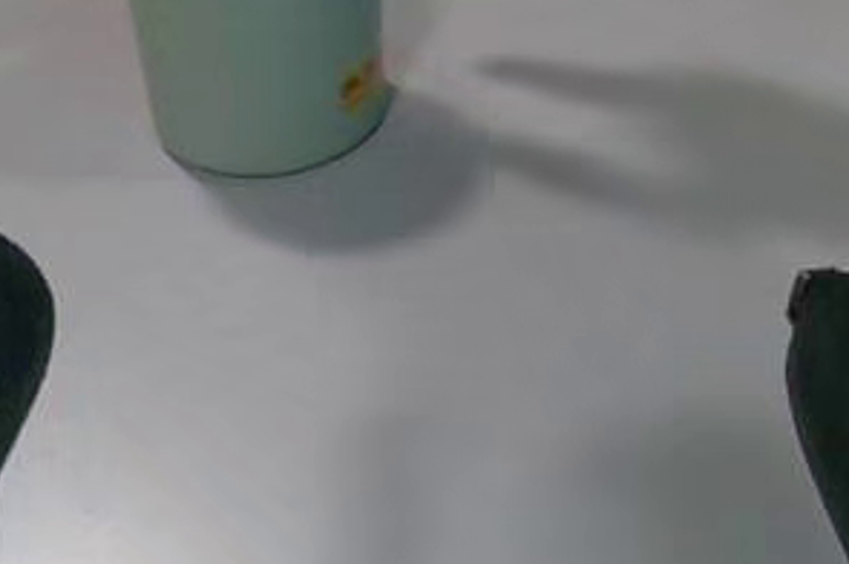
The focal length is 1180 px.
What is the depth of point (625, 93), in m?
0.37
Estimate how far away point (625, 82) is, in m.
0.37
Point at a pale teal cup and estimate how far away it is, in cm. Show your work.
Position in the image: (257, 35)
Endpoints: (134, 9), (379, 5)
Apparent size = sqrt((379 - 134)^2 + (9 - 5)^2) = 245 px
Physical size: about 6.8 cm
Distance from the camera = focal length * physical size / apparent size = 1180 * 6.8 / 245 = 32.8 cm
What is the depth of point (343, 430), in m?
0.27
